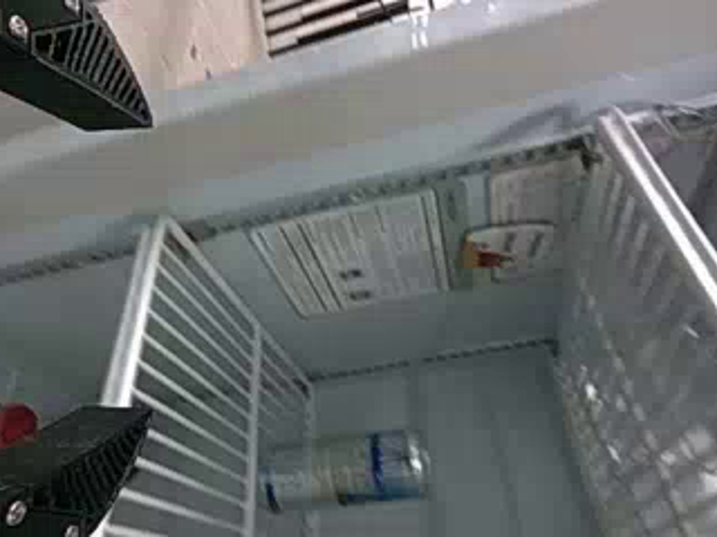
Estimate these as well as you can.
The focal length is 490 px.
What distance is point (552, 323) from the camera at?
508 mm
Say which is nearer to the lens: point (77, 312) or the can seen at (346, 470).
the can seen at (346, 470)
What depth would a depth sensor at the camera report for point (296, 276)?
411 mm
